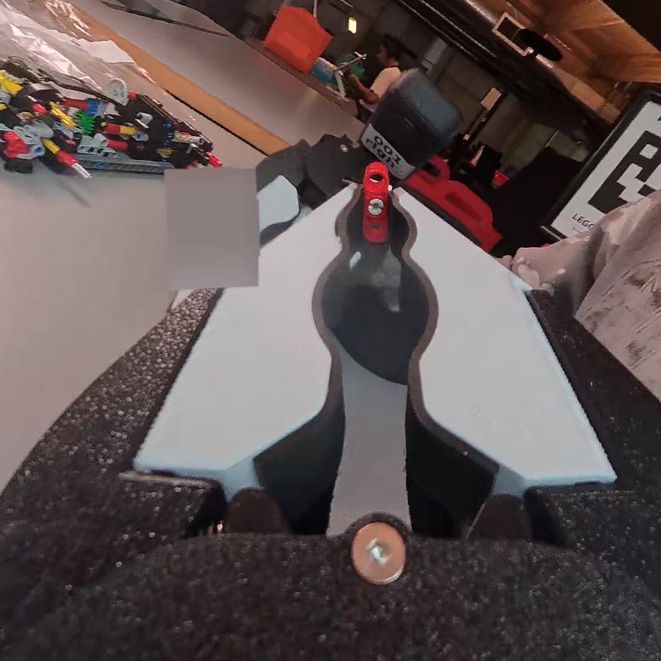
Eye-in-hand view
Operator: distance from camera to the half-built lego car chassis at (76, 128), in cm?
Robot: 37.0 cm
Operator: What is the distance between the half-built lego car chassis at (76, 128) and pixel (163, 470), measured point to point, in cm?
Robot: 38.7 cm
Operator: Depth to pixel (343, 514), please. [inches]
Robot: 10.6 in
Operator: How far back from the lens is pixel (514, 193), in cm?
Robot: 134.4 cm
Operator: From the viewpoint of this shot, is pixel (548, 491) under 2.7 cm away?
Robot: No
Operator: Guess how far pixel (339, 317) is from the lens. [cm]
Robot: 38.9 cm
